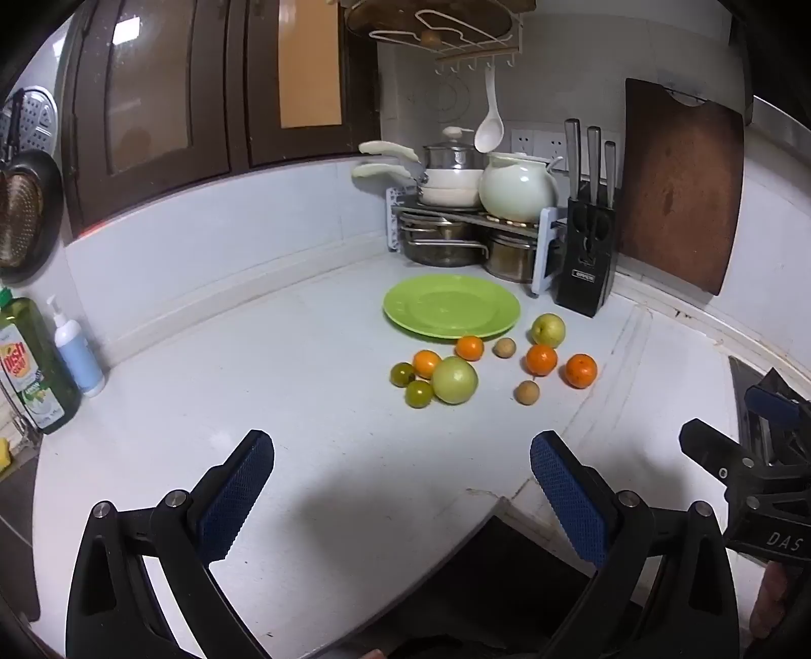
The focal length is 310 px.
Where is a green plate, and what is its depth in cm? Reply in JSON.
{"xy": [432, 305], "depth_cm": 51.8}
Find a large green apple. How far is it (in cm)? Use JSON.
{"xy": [547, 328], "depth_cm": 39.2}
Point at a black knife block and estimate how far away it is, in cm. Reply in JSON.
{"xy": [589, 261], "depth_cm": 45.4}
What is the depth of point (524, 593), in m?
0.178
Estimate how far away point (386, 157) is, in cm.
67.6
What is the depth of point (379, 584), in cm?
17.7
